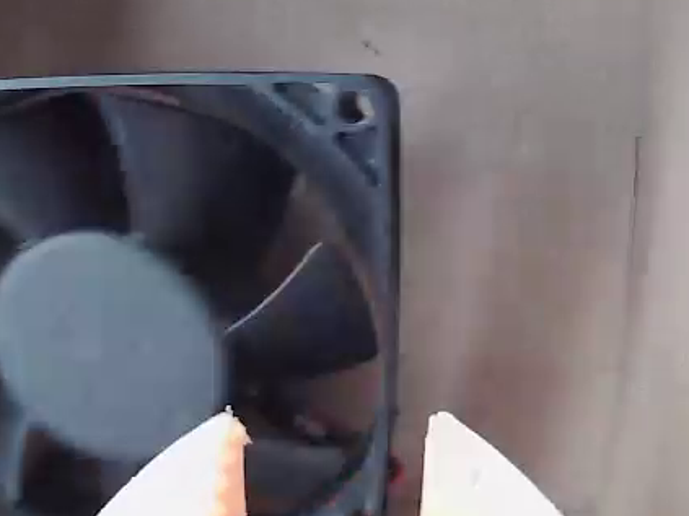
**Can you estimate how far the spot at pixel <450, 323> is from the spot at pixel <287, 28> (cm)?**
6.9 cm

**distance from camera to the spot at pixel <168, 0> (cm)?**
18.0 cm

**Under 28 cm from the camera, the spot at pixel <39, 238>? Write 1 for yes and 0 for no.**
1

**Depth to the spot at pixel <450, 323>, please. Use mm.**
185 mm

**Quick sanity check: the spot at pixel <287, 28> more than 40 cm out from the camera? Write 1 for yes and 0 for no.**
0

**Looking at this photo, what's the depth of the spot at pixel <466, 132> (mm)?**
177 mm

